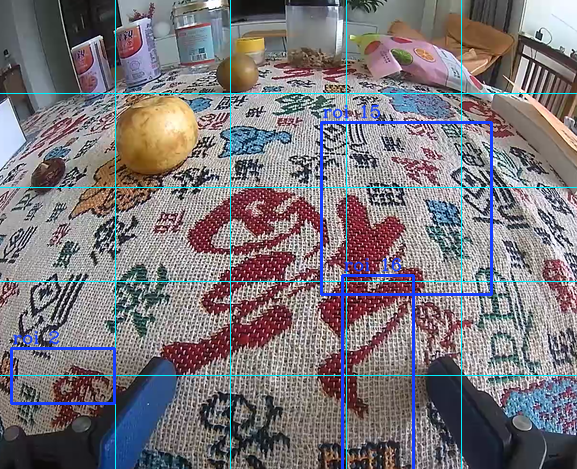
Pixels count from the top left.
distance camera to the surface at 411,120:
25 cm
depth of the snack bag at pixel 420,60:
32 cm
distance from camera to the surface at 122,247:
15 cm
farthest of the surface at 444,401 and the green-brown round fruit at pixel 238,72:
the green-brown round fruit at pixel 238,72
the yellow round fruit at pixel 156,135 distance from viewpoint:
17 cm
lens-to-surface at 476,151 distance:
21 cm
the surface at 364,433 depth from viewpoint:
8 cm
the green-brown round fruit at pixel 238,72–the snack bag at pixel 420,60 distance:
23 cm
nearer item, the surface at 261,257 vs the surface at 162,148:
the surface at 261,257
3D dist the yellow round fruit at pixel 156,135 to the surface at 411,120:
22 cm
